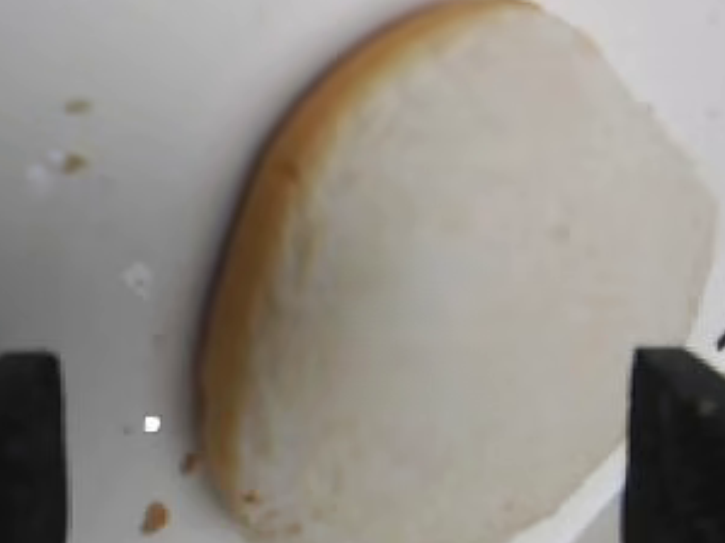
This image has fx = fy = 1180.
The depth of the spot at pixel (95, 413) is 15.1 cm.
The distance of the spot at pixel (110, 510) from the spot at pixel (212, 294) is about 3.2 cm.
The range from the camera to the spot at pixel (432, 294) is 16.5 cm.
